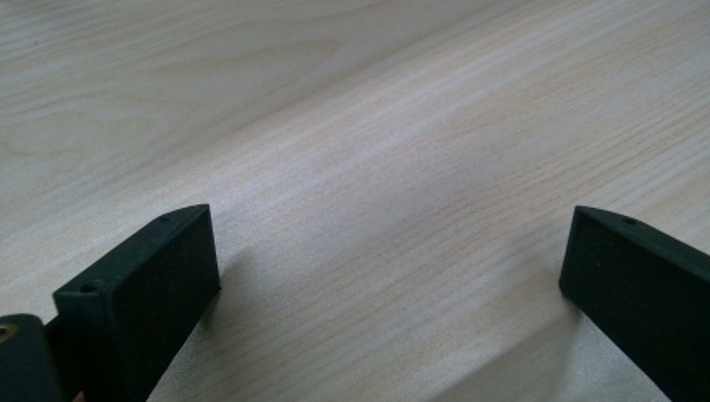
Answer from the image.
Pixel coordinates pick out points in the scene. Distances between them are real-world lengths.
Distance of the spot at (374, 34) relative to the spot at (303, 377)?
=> 16.7 cm
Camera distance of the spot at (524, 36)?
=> 19.6 cm
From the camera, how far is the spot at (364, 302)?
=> 13.3 cm
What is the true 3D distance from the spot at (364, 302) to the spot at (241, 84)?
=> 11.8 cm
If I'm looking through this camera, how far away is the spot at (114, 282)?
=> 6.1 cm
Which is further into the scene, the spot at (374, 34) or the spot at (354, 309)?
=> the spot at (374, 34)
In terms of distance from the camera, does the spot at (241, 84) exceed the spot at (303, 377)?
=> yep
